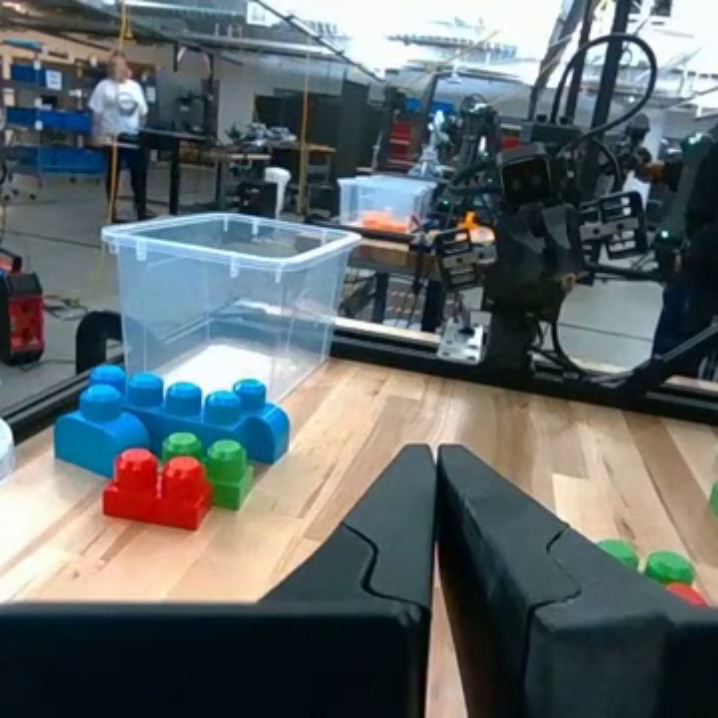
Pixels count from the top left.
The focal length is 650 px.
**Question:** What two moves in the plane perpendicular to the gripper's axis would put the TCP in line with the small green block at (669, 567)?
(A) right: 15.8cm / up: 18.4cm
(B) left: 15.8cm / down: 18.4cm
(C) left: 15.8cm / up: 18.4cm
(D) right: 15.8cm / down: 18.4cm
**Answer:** D

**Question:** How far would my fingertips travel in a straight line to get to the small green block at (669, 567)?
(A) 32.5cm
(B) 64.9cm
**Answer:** A

